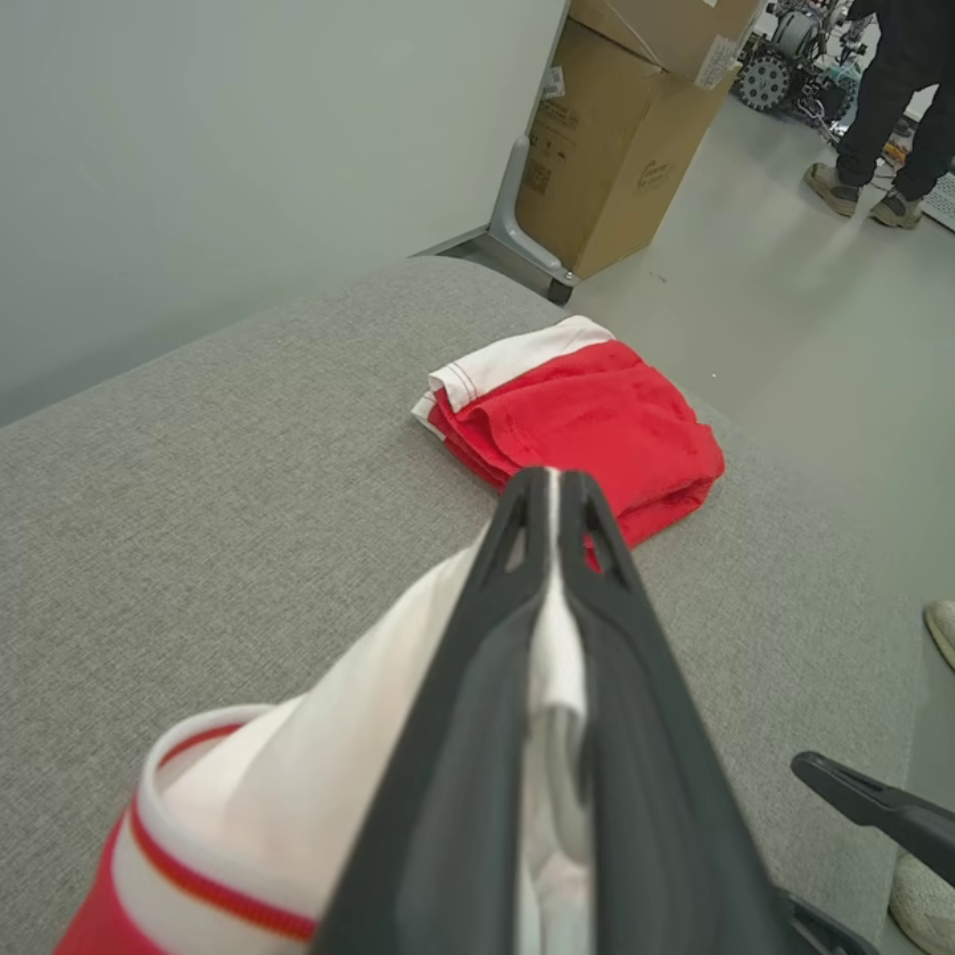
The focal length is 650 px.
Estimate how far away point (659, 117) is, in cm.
104.1
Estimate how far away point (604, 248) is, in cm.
125.5
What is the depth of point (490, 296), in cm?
51.2
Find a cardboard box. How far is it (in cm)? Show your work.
Location: (624, 117)
Opposite edges: (577, 274), (645, 61)
Size in the image = √((645 - 577)² + (274 - 61)²) = 224 px
Actual size ≈ 36.1 cm
Distance from the camera = focal length × actual size / size in the image = 650 × 36.1 / 224 = 104.8 cm
